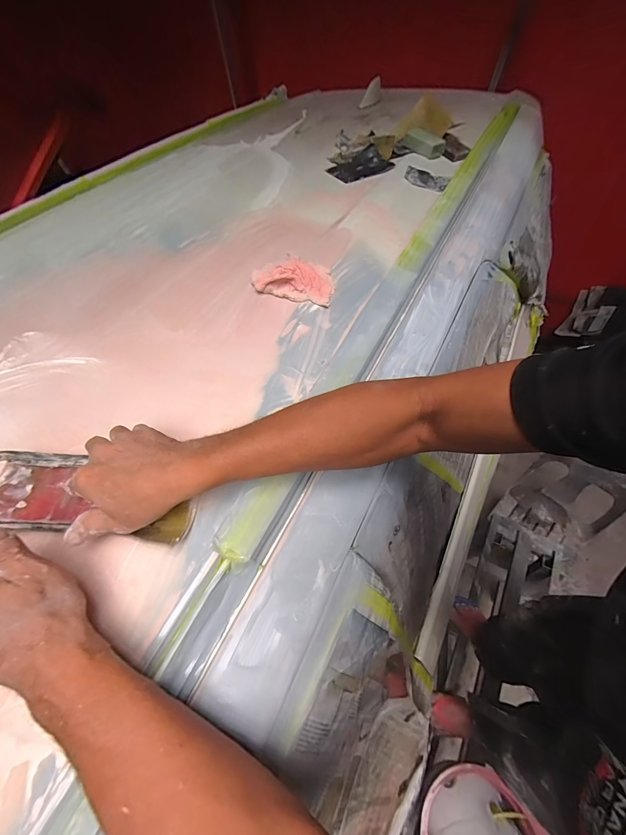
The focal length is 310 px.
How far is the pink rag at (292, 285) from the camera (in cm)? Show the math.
Opposite edges: (253, 274), (333, 295)
True span ≈ 14.0 cm
Span in the image = sqrt((333 - 253)^2 + (295 - 274)^2) = 83 px
Depth = focal length * true span / span in the image = 310 * 14.0 / 83 = 52.3 cm
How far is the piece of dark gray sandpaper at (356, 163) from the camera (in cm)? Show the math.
Opposite edges: (328, 174), (378, 150)
True span ≈ 14.4 cm
Span in the image = sqrt((378 - 328)^2 + (174 - 150)^2) = 55 px
Depth = focal length * true span / span in the image = 310 * 14.4 / 55 = 81.2 cm
